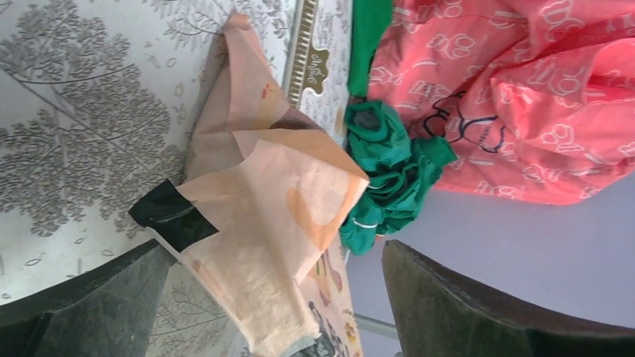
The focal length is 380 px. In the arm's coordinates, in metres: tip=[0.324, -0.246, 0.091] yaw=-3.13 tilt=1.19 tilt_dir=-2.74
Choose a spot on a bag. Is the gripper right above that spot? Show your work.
Bag: pixel (267, 213)
Where the gripper would land: (240, 237)
Offset right in the picture ≈ 0.016 m
Offset up in the picture ≈ 0.004 m
Picture right, in the arm's axes = (cos(yaw), sin(yaw)) = (cos(-3.13), sin(-3.13)) = (-1.000, -0.012)
Picture up, in the arm's axes = (-sin(yaw), cos(yaw)) = (0.012, -1.000)
Move = offset right × picture right + offset up × picture up = 0.016 × (-1.000, -0.012) + 0.004 × (0.012, -1.000) = (-0.016, -0.004) m
Goal = tip + move = (0.324, -0.246) + (-0.016, -0.004) = (0.308, -0.250) m
Distance to move = √((-0.016)² + (-0.004)²) = 0.016 m
Lined up (within 0.02 m)? 0.016 < 0.02, so yes
